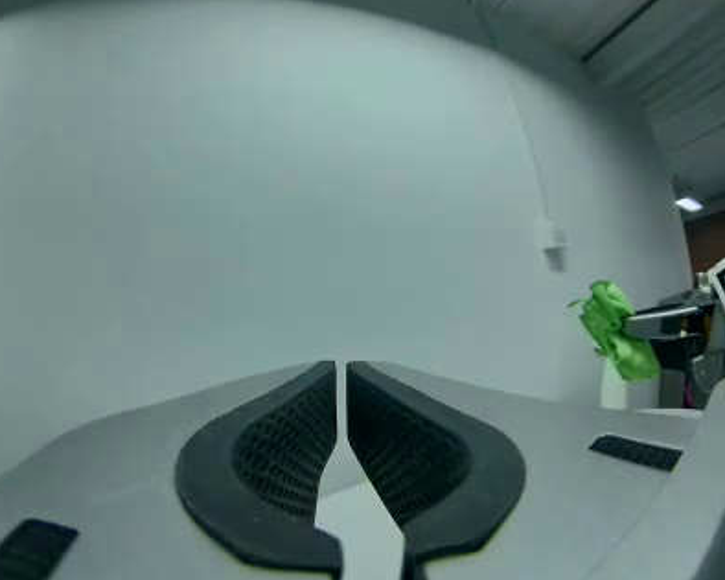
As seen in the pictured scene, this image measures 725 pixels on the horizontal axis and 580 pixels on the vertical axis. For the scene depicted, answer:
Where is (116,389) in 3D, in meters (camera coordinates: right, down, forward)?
(-0.514, 0.244, 0.472)

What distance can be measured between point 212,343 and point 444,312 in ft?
1.803

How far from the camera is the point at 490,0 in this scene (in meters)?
0.856

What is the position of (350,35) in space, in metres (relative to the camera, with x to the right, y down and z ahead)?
(-0.018, -0.803, 0.656)

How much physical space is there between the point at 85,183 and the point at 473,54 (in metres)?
1.368

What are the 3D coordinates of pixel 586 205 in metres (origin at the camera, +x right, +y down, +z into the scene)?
(0.916, -0.295, 0.945)

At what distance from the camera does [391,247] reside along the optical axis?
26.48 inches

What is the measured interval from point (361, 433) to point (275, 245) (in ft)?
1.766

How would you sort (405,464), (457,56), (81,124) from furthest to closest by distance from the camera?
(457,56) → (81,124) → (405,464)

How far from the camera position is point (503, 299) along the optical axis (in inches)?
30.57

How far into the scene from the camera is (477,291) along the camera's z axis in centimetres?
74.8

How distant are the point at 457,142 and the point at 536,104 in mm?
562

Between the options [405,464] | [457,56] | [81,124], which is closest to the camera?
[405,464]

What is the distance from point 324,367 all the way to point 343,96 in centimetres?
77.2

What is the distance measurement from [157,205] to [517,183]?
3.433ft

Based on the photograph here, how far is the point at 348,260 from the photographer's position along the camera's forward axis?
2.098 feet

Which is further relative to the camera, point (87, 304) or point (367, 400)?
point (87, 304)

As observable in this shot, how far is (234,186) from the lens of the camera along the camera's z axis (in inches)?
22.01

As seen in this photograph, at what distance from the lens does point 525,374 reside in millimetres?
795

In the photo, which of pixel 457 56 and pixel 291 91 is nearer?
pixel 291 91

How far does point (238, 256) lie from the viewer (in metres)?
0.563

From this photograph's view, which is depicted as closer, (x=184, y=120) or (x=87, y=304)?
(x=87, y=304)

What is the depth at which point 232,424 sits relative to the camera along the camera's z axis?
0.222 feet
